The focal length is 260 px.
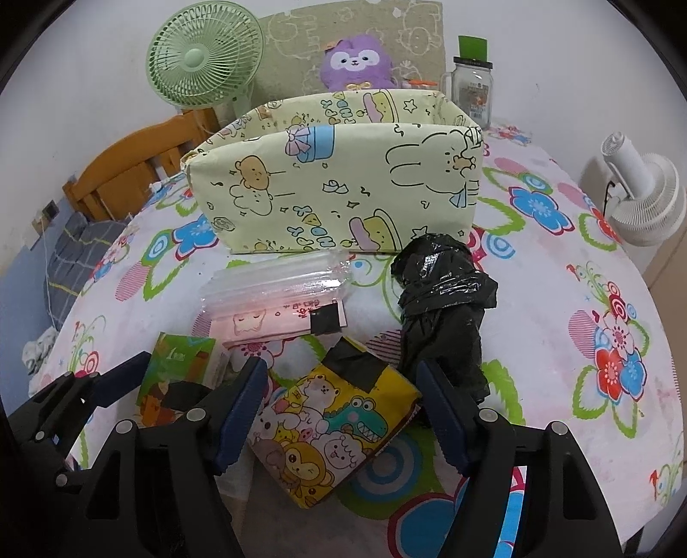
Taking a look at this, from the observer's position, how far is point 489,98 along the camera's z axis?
313 mm

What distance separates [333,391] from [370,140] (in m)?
0.12

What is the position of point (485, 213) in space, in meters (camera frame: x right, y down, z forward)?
(0.134, -0.075, 0.212)

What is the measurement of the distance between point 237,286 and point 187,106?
0.41 meters

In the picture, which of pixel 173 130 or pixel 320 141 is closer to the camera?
pixel 320 141

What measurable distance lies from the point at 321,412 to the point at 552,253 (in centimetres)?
22.0

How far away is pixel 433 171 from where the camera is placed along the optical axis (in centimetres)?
13.0

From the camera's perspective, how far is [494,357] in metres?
0.13

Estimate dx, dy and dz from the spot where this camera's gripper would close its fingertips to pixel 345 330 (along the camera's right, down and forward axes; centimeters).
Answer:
(0.1, -1.4, 3.1)

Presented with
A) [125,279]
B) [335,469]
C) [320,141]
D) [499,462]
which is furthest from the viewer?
[125,279]

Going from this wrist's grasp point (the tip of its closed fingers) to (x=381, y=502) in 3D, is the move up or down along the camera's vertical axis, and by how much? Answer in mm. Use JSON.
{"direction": "down", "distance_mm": 64}

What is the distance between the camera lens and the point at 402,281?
158 mm

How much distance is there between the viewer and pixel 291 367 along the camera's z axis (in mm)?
150

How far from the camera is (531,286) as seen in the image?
0.517 feet

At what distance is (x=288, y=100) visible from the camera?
0.731 feet

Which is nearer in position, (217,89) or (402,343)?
(402,343)

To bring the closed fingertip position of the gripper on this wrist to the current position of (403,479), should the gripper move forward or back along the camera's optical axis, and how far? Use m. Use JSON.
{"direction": "back", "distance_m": 0.026}

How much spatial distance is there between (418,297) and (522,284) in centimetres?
9.6

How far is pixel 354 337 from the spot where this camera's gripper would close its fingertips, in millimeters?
30

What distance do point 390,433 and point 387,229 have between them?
0.12 meters

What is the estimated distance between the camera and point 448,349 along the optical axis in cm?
11.3

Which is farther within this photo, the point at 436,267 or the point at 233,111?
the point at 233,111

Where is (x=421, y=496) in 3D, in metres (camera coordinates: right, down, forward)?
(0.038, 0.097, 0.096)

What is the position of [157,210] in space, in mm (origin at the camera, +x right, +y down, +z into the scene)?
(-287, -130, 326)

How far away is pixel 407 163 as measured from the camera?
0.422 feet

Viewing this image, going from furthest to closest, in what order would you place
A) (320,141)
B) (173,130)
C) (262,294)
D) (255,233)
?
1. (173,130)
2. (255,233)
3. (262,294)
4. (320,141)

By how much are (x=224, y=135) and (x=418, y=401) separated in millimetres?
237
